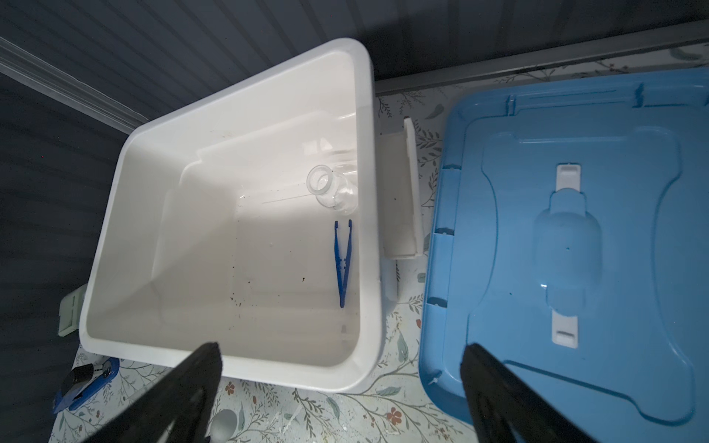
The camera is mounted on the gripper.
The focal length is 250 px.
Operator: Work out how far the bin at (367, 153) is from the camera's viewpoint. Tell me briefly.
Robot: Maybe 16.4 cm.
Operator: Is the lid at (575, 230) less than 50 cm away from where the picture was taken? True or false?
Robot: true
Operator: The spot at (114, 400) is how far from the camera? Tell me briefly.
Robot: 46.3 cm.
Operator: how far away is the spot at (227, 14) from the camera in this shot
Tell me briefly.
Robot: Roughly 34.3 cm.
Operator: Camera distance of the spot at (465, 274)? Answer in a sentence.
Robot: It's roughly 27.1 cm from the lens.
